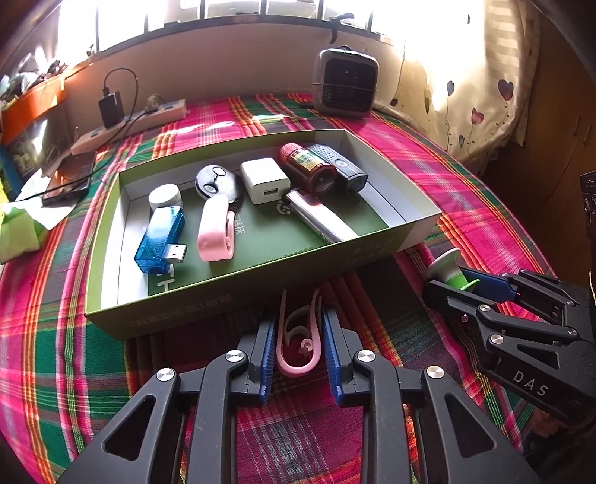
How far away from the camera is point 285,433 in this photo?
87 mm

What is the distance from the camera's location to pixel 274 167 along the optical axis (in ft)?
0.599

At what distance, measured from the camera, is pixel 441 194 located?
0.232 m

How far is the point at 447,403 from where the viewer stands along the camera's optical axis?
1.97 inches

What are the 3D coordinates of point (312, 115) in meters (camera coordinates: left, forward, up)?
(-0.027, 0.352, 0.241)

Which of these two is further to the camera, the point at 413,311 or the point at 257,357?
the point at 413,311

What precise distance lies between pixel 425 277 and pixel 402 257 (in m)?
0.024

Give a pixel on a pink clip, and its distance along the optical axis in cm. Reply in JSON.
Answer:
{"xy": [214, 235], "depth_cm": 12.8}

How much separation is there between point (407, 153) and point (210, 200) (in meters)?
0.291

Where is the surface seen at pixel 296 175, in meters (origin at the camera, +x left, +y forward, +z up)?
(0.001, 0.183, 0.064)

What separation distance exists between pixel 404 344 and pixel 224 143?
0.213 metres

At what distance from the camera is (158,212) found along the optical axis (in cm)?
14.6

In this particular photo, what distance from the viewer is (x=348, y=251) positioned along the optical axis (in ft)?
0.409

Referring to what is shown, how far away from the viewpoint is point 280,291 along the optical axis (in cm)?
12.7

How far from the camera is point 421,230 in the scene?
15.2 cm

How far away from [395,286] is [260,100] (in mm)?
457

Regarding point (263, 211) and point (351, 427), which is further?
point (263, 211)

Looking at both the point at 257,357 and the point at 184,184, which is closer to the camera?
the point at 257,357
